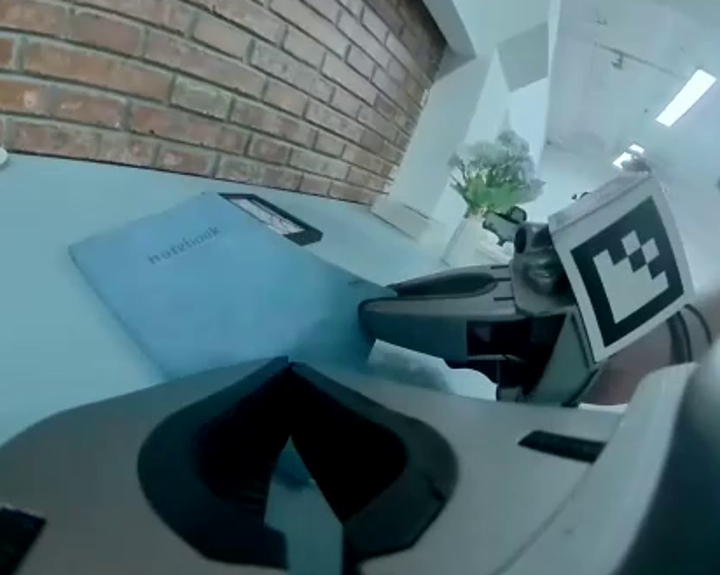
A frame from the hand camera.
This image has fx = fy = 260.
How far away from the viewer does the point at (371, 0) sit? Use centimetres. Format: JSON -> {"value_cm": 42.6}
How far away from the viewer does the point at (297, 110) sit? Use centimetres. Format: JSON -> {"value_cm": 48.2}
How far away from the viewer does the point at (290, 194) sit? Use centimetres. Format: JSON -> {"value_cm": 57.2}
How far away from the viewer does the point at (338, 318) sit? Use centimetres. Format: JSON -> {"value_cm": 19.0}
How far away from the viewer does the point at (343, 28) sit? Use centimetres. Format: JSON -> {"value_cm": 42.8}
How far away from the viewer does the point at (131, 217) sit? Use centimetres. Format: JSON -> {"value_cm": 20.1}
